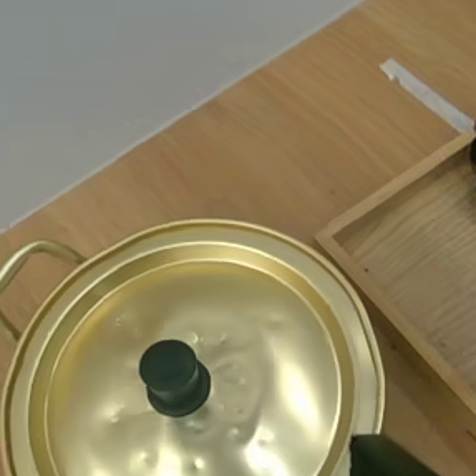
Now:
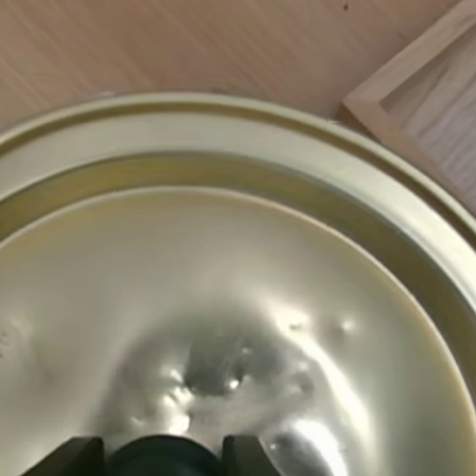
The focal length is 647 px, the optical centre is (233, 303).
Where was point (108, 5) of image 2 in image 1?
[200, 190]
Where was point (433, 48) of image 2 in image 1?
[364, 210]
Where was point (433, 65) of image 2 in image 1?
[369, 220]
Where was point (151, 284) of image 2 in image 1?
[188, 299]
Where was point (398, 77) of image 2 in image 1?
[344, 224]
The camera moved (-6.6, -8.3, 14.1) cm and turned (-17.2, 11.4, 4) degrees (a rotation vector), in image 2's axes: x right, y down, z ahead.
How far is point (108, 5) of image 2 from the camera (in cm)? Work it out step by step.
Same point in image 1: (200, 190)
Lens distortion: small
Corrected for the turn = (200, 190) rotated by (17.2, -11.4, -4) degrees = (39, -29)
Parallax in x = 39 - 108 = -69 px
Pixels from centre = 39 - 233 = -194 px
Depth = (focal length · move right - pixels from centre · move ahead) / parallax = (647 · (-6.6) - (-194) · 14.1) / (-69) = (-4270.2 - (-2735.4)) / (-69) = -1534.8 / (-69) = 22.2 cm
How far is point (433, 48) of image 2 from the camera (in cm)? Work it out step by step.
Same point in image 1: (364, 210)
Lens distortion: small
Corrected for the turn = (364, 210) rotated by (17.2, -11.4, -4) degrees = (224, -5)
Parallax in x = 224 - 433 = -209 px
Pixels from centre = 224 - 233 = -9 px
Depth = (focal length · move right - pixels from centre · move ahead) / parallax = (647 · (-6.6) - (-9) · 14.1) / (-209) = (-4270.2 - (-126.9)) / (-209) = -4143.3 / (-209) = 19.8 cm
